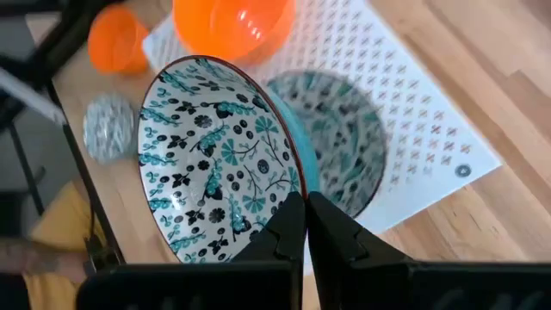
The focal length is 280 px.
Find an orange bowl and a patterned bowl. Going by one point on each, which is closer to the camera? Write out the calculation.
Orange bowl: pixel (236, 30), depth ≈ 29.4 cm
Patterned bowl: pixel (220, 167), depth ≈ 18.1 cm
Comparison: 18.1 < 29.4
Answer: patterned bowl
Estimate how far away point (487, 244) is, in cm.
31.5
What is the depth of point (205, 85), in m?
0.151
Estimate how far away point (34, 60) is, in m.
0.594
